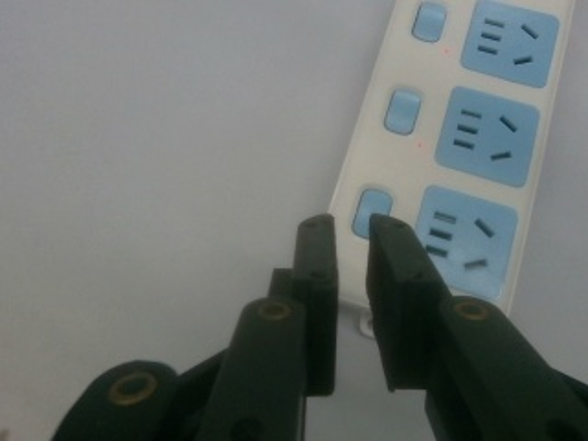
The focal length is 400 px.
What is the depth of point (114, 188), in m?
0.179
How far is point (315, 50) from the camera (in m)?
0.194
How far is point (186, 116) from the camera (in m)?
0.186
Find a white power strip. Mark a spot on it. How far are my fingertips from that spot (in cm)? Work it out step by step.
Where the fingertips would meet: pixel (347, 243), depth ≈ 11.2 cm
White power strip: pixel (441, 169), depth ≈ 14.9 cm
Ahead = object depth - fingertip depth = 14.9 - 11.2 = 3.7 cm
Right of the fingertips ≈ 3.8 cm
Down from the fingertips ≈ -2.5 cm
Distance = √(ahead² + right² + down²) = √(3.7² + 3.8² + (-2.5)²) = 5.9 cm
